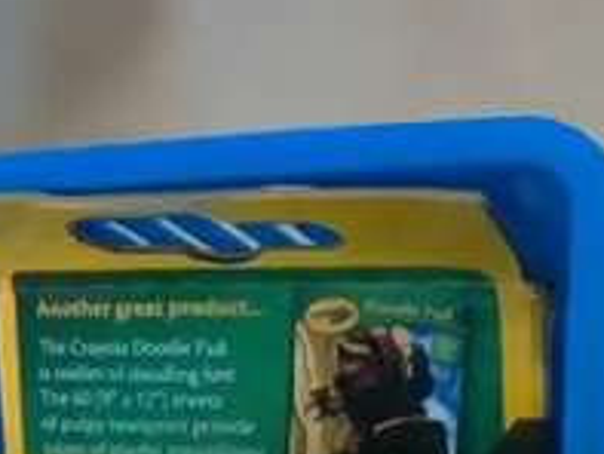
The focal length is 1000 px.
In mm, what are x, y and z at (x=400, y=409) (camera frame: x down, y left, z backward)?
(22, -12, -116)

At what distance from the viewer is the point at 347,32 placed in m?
0.282

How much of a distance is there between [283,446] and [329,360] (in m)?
0.012

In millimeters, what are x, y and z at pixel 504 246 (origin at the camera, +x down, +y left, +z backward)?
(2, -23, -109)

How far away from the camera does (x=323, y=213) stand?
109 millimetres

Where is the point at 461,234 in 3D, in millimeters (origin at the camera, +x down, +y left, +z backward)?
(1, -18, -108)

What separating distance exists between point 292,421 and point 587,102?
0.152 meters

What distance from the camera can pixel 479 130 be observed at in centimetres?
9.5

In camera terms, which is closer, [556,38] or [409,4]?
[556,38]

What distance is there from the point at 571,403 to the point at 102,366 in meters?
0.068

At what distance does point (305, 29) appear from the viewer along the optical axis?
28.9 centimetres

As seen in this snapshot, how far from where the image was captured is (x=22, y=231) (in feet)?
0.416

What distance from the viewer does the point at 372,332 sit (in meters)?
0.119

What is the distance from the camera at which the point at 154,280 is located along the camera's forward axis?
12.9 cm

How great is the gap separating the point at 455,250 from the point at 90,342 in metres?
0.049

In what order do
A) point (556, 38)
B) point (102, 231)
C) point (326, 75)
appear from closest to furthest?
point (102, 231) → point (556, 38) → point (326, 75)

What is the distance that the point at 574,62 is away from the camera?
9.81 inches

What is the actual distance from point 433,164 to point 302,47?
0.196 m

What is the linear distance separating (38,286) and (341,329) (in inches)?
1.63

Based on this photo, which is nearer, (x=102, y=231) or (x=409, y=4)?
(x=102, y=231)

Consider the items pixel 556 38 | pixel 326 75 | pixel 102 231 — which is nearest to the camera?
pixel 102 231

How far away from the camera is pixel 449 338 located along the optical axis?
0.115 m
